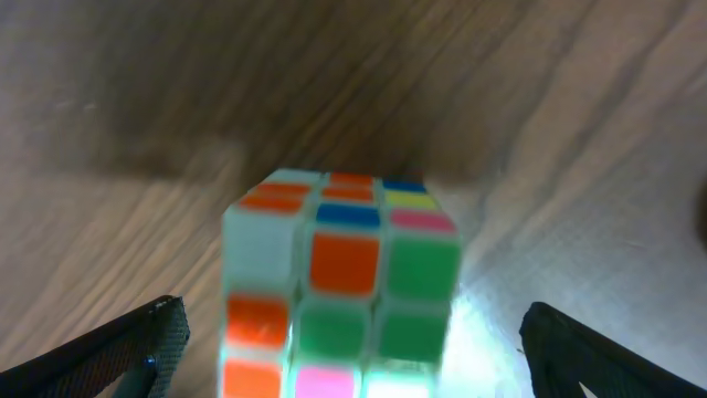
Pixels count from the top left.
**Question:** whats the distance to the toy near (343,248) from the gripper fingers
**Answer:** Around 2.8 centimeters, I'd say.

